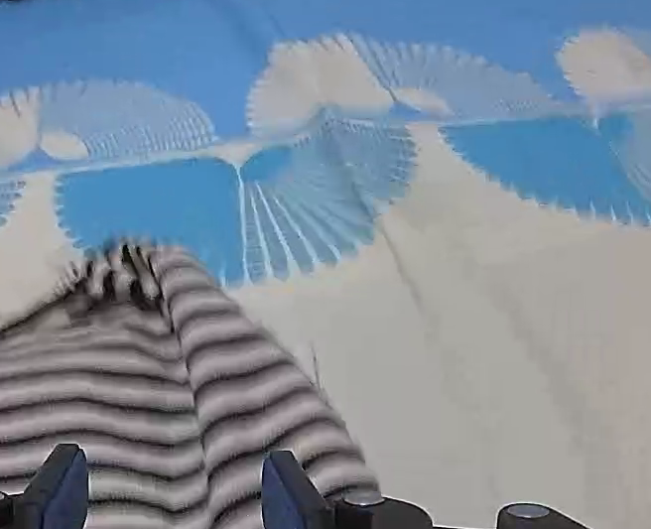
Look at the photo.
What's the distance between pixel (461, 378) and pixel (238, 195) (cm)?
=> 20 centimeters or so.
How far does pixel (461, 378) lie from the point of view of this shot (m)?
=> The depth is 0.36 meters.
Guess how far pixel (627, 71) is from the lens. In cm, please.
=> Close to 64 centimeters.
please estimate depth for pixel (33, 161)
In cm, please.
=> 53 centimeters.
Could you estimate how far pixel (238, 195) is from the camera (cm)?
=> Around 48 centimeters.
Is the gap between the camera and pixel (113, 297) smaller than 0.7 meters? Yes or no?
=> yes
